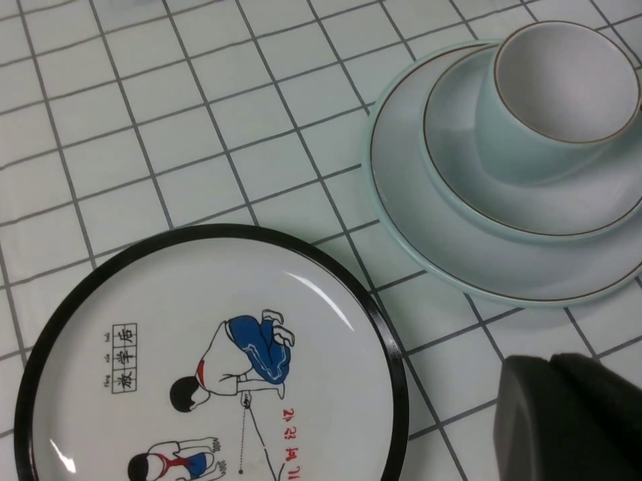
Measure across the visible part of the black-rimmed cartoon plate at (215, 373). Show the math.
Physical span ≈ 18.4 cm
Opposite edges: (31, 352), (400, 352)
Apparent span = 400 - 31 = 369 px
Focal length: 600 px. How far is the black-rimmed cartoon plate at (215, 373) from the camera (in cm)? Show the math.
Distance from the camera = focal length × physical span / apparent span = 600 × 18.4 / 369 = 29.9 cm
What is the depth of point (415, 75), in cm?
38.2
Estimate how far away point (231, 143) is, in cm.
38.1
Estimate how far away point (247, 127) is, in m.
0.386
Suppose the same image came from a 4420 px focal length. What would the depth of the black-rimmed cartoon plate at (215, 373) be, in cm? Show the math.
Distance from the camera = focal length × physical span / apparent span = 4420 × 18.4 / 369 = 220.4 cm
